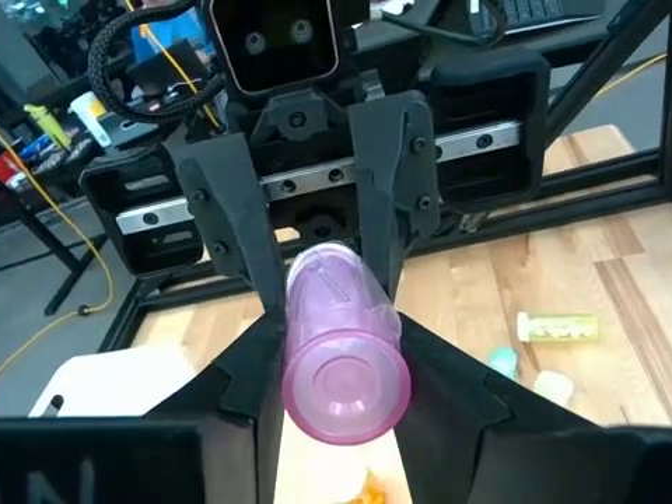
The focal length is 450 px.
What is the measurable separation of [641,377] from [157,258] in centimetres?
39.3

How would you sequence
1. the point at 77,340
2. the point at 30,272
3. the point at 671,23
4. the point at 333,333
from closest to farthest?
the point at 333,333, the point at 671,23, the point at 77,340, the point at 30,272

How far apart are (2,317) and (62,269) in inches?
19.81

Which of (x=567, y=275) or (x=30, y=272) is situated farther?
(x=30, y=272)

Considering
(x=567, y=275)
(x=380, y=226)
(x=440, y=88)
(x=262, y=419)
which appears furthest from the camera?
(x=567, y=275)

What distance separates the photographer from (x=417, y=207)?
150mm

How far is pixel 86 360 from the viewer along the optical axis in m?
0.55

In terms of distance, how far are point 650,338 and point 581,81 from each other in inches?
9.28

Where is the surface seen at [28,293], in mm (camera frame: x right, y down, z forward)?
(-2211, 296, 3070)

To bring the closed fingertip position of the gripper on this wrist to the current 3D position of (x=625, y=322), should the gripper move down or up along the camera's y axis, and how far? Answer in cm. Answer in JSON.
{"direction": "down", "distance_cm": 4.4}

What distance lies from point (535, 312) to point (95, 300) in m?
2.72

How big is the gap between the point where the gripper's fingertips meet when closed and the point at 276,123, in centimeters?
9.5

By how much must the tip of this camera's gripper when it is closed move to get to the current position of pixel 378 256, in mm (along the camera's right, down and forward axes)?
(11, -19, 20)

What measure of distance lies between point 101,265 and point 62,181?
1.04 m

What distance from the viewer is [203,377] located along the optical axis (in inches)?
2.73

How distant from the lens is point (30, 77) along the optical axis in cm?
291.0

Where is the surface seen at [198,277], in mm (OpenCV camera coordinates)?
(-225, 42, 721)

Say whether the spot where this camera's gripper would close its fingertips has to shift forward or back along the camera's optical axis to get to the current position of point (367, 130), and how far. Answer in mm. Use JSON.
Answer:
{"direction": "forward", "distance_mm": 43}

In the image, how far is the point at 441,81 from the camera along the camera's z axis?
177 millimetres

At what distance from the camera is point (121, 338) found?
0.66m

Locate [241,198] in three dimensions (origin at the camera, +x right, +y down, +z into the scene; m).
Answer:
(-0.033, -0.019, 0.154)

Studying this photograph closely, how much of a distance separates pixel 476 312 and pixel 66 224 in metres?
3.75

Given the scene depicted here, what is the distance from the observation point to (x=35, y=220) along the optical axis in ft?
8.61

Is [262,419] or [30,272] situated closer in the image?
[262,419]

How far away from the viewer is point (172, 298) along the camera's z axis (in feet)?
2.28

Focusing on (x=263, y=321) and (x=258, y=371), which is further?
(x=263, y=321)

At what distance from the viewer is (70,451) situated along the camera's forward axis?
0.108ft
